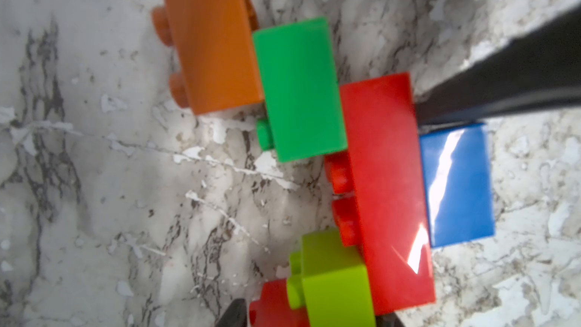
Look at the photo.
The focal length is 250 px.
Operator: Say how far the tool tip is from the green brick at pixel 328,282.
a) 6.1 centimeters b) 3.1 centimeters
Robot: b
